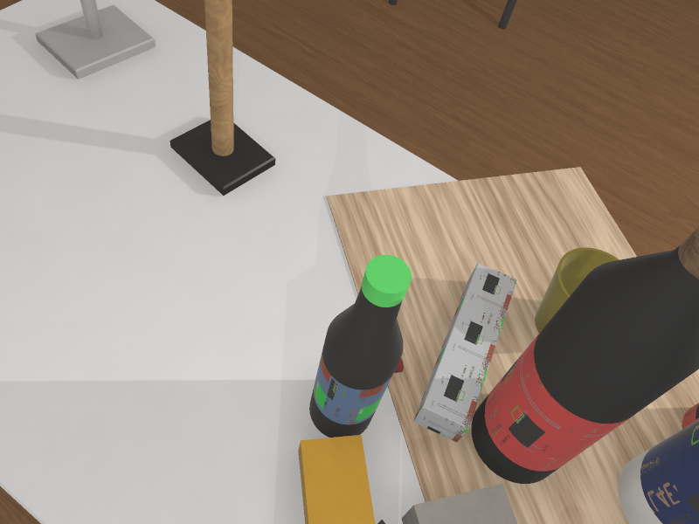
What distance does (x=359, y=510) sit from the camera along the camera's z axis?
505 mm

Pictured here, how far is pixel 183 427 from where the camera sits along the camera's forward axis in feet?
1.81

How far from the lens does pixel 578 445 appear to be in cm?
47.8

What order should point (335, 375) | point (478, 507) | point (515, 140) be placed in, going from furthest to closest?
point (515, 140), point (478, 507), point (335, 375)

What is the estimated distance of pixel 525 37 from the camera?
6.782 feet

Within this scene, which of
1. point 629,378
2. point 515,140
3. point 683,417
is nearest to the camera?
point 629,378

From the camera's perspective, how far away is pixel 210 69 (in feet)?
2.06

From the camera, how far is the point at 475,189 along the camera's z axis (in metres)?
0.77

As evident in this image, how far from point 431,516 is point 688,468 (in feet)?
0.67

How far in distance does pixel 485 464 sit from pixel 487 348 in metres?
0.11

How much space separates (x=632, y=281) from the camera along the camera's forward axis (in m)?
0.37

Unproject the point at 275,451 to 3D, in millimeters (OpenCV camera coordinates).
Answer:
(-66, 169, 550)

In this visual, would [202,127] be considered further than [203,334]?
Yes

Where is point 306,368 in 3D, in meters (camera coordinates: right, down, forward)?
(-0.042, 0.104, 0.600)

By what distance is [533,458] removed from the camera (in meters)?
0.51

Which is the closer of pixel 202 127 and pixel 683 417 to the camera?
pixel 683 417

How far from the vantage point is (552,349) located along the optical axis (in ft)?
1.42

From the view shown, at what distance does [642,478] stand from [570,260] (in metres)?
0.21

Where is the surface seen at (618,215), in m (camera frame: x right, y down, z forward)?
(0.720, -0.125, 1.648)

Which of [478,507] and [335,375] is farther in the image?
[478,507]

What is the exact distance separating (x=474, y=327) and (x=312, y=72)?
53.81 inches

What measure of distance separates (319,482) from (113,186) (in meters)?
0.40

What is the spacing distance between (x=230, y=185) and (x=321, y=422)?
0.30 metres
